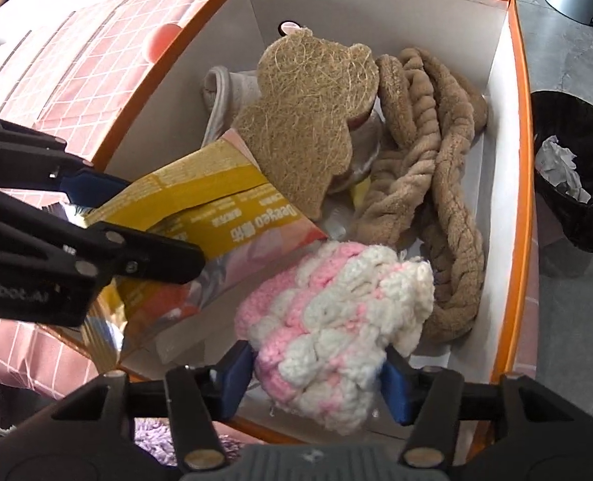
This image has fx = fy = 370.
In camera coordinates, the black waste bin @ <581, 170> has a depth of 50 cm.
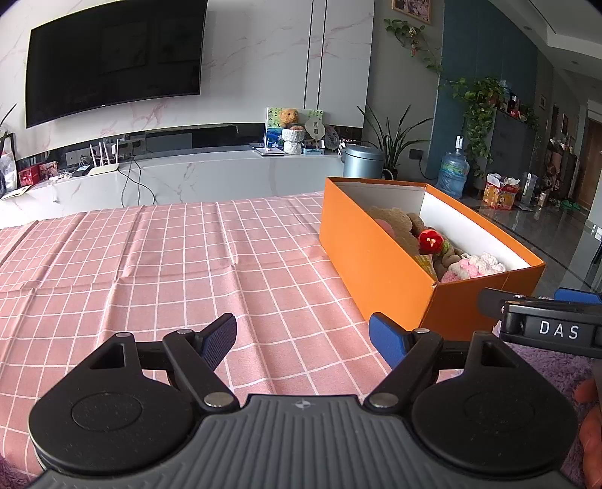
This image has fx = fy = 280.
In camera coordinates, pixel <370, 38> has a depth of 156 cm.
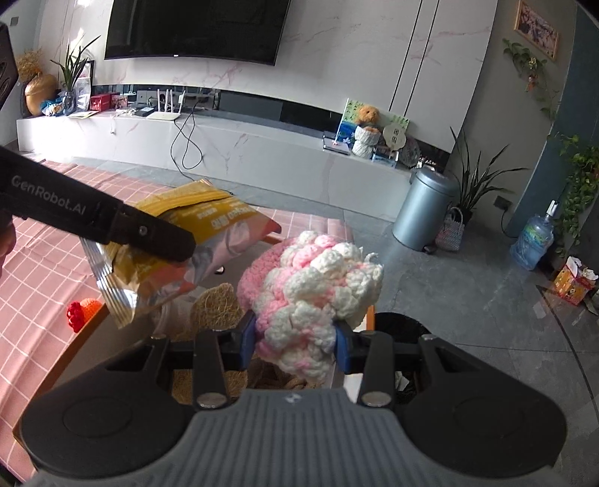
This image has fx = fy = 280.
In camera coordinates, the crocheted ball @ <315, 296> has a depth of 14 cm.
